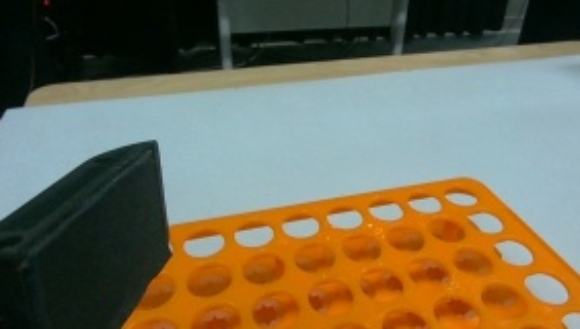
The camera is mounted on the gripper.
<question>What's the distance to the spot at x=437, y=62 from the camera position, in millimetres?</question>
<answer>About 590 millimetres.</answer>
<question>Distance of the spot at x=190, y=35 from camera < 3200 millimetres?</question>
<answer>yes</answer>
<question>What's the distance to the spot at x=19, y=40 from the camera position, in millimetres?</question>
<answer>Around 1310 millimetres.</answer>
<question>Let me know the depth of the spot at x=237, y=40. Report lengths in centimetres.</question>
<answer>The spot at x=237, y=40 sits about 224.2 centimetres away.</answer>
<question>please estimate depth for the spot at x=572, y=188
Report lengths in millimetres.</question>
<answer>The spot at x=572, y=188 sits about 322 millimetres away.</answer>
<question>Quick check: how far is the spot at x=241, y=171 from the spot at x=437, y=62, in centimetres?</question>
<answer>Around 37.4 centimetres, point to point.</answer>
